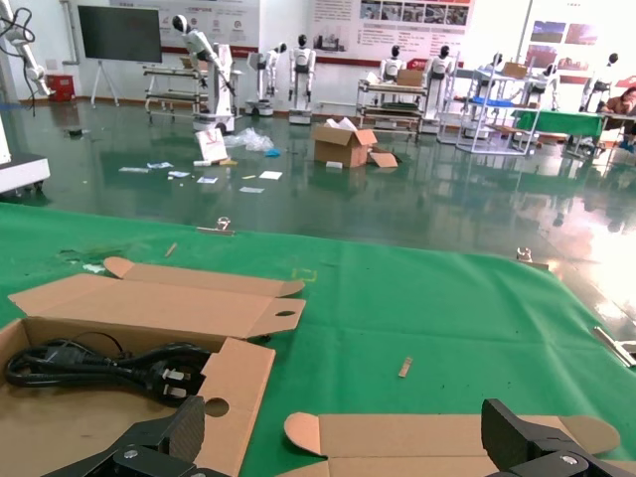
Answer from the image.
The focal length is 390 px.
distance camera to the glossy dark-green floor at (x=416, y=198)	11.1 feet.
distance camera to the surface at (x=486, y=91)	15.9 feet.
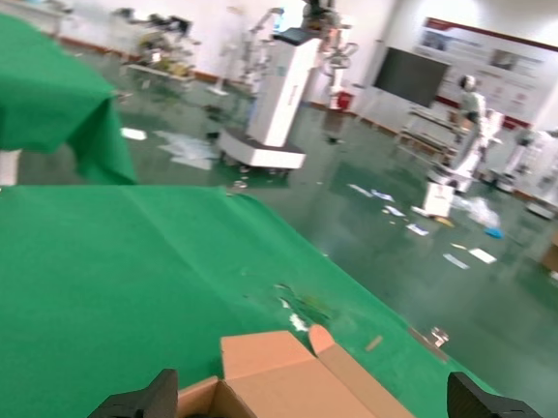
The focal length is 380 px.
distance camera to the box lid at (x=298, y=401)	1.2 feet.
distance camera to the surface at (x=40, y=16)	15.1 feet.
